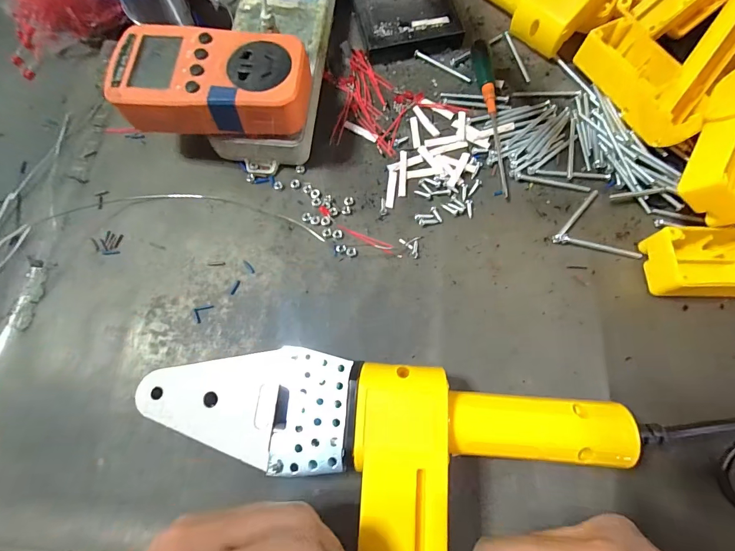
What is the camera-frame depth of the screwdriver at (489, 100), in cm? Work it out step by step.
Edges: (478, 38), (506, 200)
True size parallel to the image plane ≈ 13.3 cm
Size in the image = √((506 - 478)² + (200 - 38)²) = 164 px
Focal length ≈ 360 px
Distance = focal length · true size / size in the image = 360 · 13.3 / 164 = 29.2 cm
